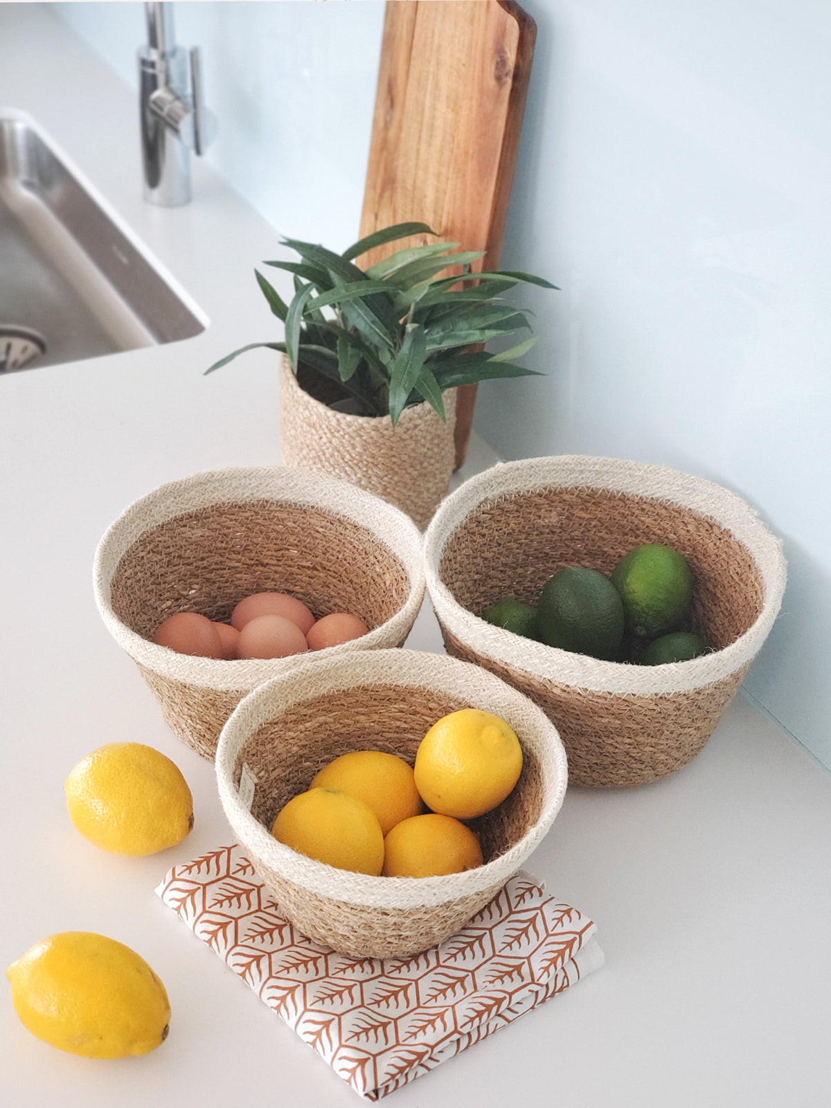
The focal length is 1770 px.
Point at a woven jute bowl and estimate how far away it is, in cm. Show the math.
Location: (597, 533)
Edge pixels: (448, 496), (737, 686)
Size in the image = √((737 − 448)² + (686 − 496)²) = 346 px
True size ≈ 21.2 cm
Depth = focal length × true size ÷ size in the image = 1770 × 21.2 ÷ 346 = 108.5 cm
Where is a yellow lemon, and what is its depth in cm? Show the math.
Location: (90, 996)
Edge pixels: (9, 967), (167, 1025)
Size in the image = √((167 − 9)² + (1025 − 967)²) = 168 px
True size ≈ 8.4 cm
Depth = focal length × true size ÷ size in the image = 1770 × 8.4 ÷ 168 = 88.5 cm
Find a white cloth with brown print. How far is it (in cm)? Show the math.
Location: (386, 992)
Edge pixels: (160, 895), (595, 969)
Size in the image = √((595 − 160)² + (969 − 895)²) = 441 px
True size ≈ 23.2 cm
Depth = focal length × true size ÷ size in the image = 1770 × 23.2 ÷ 441 = 93.1 cm
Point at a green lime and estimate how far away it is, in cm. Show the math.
Location: (654, 588)
Edge pixels: (651, 543), (656, 636)
Size in the image = √((656 − 651)² + (636 − 543)²) = 93 px
True size ≈ 5.7 cm
Depth = focal length × true size ÷ size in the image = 1770 × 5.7 ÷ 93 = 108.5 cm
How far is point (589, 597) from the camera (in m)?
1.036
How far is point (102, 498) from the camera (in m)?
1.253
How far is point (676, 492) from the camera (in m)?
1.113
